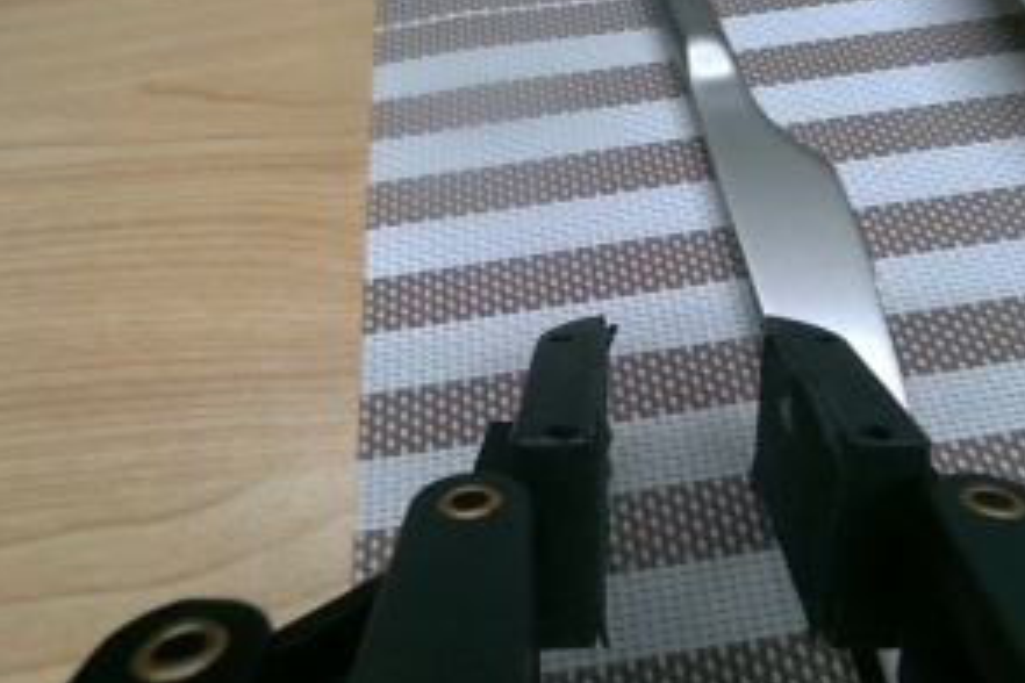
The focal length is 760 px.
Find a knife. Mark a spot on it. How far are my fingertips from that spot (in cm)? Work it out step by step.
Where the fingertips would meet: at (675, 392), depth ~ 11.4 cm
Knife: at (796, 228), depth ~ 13.1 cm
Forward = object depth - fingertip depth = 13.1 - 11.4 = 1.7 cm
Right of the fingertips ~ 2.2 cm
Down from the fingertips ~ -2.7 cm
Distance = sqrt(forward**2 + right**2 + down**2) = sqrt(1.7**2 + 2.2**2 + (-2.7)**2) = 3.9 cm
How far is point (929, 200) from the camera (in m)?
0.14
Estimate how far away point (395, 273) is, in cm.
13.4
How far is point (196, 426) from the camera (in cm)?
12.1
